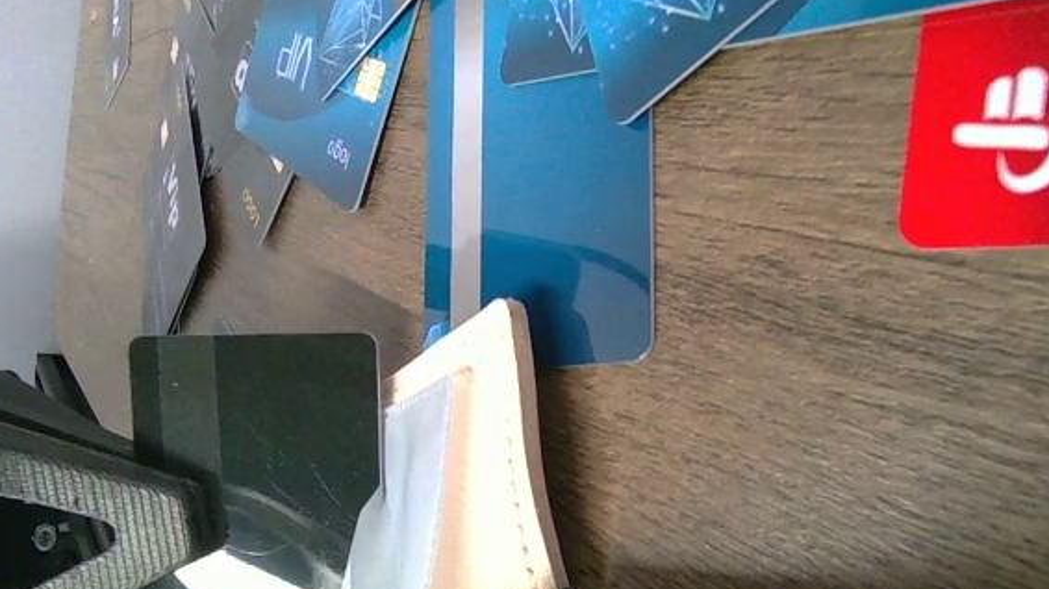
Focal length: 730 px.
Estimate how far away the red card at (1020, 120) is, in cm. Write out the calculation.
Physical size ≈ 2.1 cm
Opposite edges: (1020, 0), (1020, 245)
Apparent size = 245 − 0 = 245 px
Depth = focal length × physical size ÷ apparent size = 730 × 2.1 ÷ 245 = 6.3 cm
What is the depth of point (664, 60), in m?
0.091
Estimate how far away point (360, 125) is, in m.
0.154
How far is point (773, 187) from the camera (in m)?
0.081
